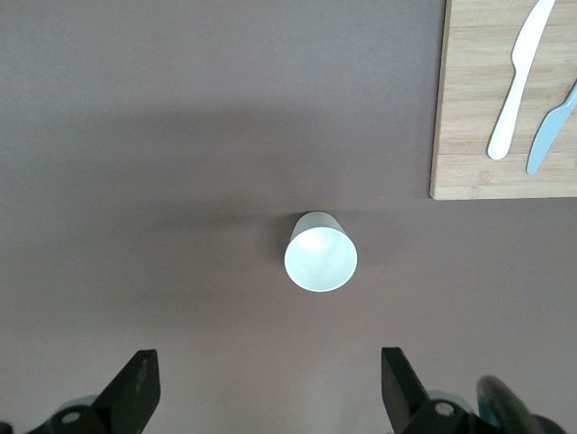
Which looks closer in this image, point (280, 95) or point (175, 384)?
point (280, 95)

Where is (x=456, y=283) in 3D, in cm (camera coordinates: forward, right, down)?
(50.1, 22.5, 8.9)

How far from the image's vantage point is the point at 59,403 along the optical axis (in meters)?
0.579

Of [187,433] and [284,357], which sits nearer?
[284,357]

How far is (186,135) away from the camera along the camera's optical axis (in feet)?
1.446

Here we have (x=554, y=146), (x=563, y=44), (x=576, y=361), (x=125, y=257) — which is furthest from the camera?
(x=576, y=361)

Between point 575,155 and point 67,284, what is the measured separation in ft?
2.137

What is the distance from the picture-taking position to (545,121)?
412 mm

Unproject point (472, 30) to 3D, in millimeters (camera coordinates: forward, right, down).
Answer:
(386, 191, -193)

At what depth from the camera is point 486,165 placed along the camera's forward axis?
43.0cm

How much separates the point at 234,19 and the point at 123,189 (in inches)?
9.30

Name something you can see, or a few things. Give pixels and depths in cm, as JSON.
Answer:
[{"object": "cup", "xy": [321, 255], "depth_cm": 46.6}]

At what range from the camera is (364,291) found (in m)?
0.508

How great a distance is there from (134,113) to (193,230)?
0.154m

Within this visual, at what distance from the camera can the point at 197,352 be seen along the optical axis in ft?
1.784

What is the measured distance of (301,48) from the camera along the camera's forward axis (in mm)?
407

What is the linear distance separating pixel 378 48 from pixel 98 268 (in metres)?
0.440

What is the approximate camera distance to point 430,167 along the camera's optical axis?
1.472ft
